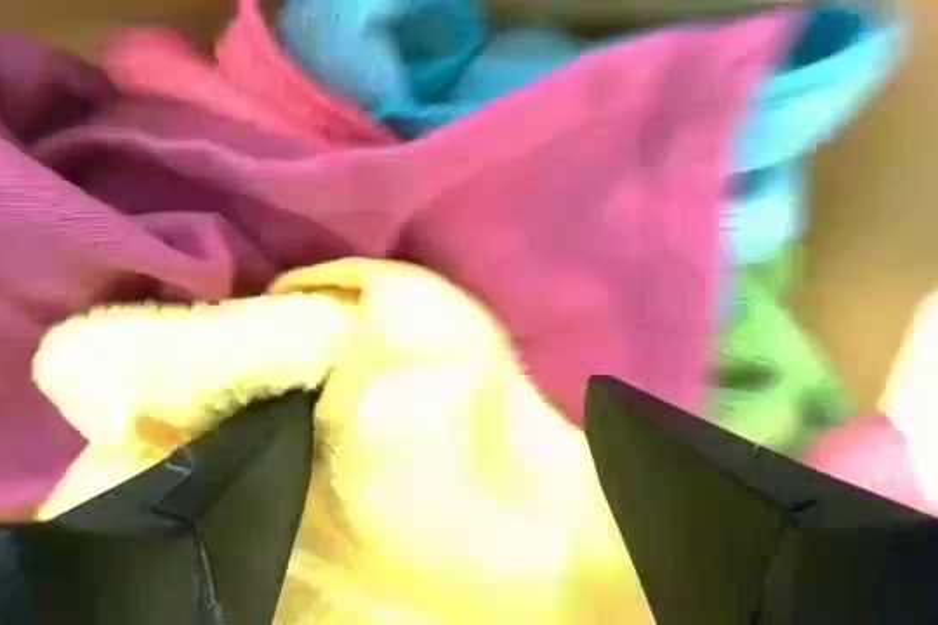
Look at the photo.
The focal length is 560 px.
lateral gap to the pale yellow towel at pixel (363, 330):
0.8 in left
